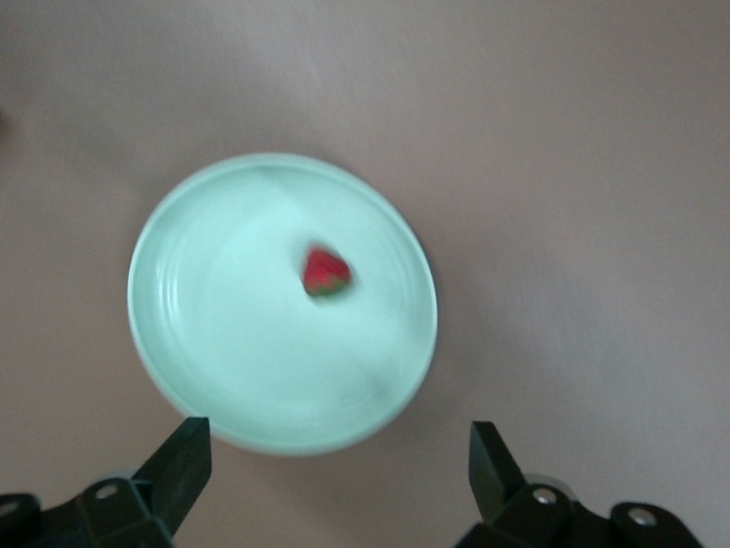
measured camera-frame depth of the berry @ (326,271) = 28.1 centimetres.
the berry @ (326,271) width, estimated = 3.1 centimetres.
